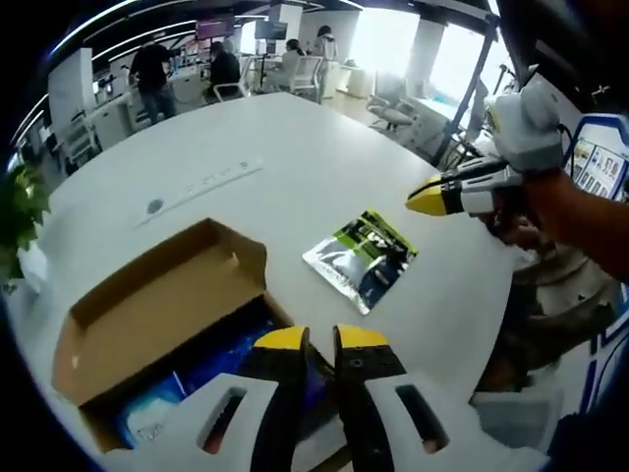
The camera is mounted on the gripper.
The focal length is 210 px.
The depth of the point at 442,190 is 7 inches.
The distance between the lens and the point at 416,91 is 103 inches.
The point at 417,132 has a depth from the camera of 86 inches.
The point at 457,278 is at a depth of 12 inches.
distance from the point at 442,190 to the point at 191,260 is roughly 12 inches
